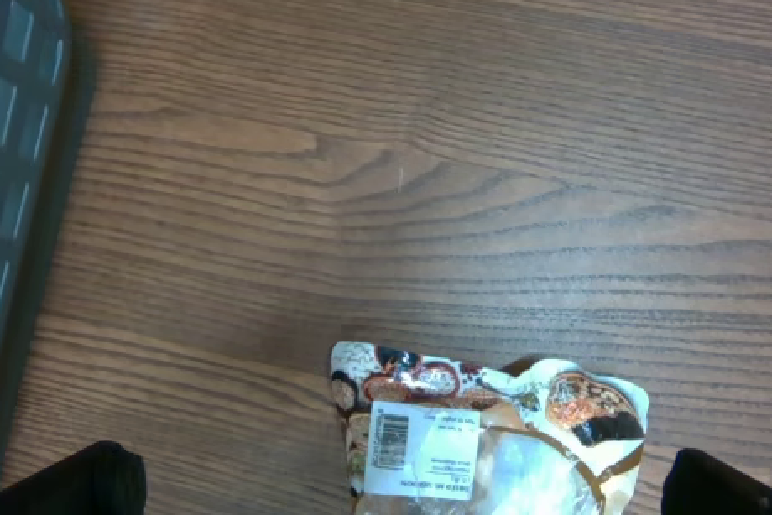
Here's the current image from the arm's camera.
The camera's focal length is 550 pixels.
Q: Give your best guess for how wide the white label near <422, 438> is. (in cm)
A: 4.8 cm
